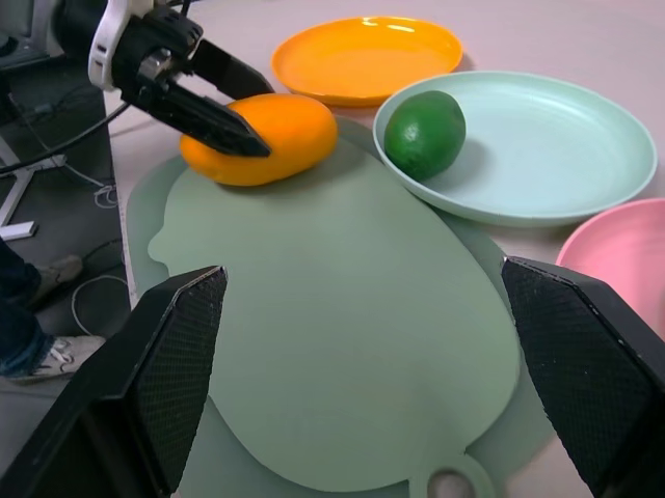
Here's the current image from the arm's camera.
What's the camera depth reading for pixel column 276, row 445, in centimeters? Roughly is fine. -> I'd estimate 18 cm.
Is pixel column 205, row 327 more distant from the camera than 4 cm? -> yes
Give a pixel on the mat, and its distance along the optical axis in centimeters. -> column 343, row 353, 21 cm
